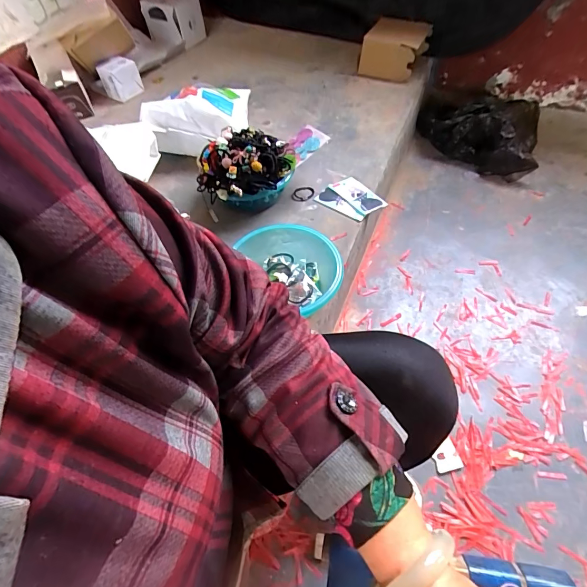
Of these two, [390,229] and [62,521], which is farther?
[390,229]

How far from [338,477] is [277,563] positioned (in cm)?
51.8

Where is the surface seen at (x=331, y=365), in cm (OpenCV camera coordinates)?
(3.3, 6.2, 31.4)

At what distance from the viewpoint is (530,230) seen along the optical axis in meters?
1.069

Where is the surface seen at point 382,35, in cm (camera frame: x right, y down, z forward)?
(29.9, -86.7, 122.4)

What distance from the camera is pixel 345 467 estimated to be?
25.6 centimetres

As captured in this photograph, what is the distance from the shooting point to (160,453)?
0.206 metres

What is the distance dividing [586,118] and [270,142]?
1.272 m

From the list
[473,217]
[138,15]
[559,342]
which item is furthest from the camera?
[138,15]

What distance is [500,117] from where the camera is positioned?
3.584ft

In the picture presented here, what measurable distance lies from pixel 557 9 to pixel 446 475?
134.2 centimetres

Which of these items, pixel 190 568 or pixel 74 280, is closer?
pixel 74 280

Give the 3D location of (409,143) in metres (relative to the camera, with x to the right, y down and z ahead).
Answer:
(0.408, -0.529, 1.288)

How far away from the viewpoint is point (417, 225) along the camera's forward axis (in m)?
1.084

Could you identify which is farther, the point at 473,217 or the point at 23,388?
the point at 473,217

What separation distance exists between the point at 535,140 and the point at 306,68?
879 mm

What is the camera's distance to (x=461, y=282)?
3.178ft

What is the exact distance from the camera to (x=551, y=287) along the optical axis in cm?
94.5

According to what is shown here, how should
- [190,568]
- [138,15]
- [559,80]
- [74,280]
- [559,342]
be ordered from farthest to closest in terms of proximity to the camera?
[138,15]
[559,80]
[559,342]
[190,568]
[74,280]

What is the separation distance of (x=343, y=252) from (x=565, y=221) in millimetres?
746

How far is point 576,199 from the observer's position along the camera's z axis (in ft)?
3.627

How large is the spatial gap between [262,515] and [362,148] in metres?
0.967

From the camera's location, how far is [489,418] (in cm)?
76.7
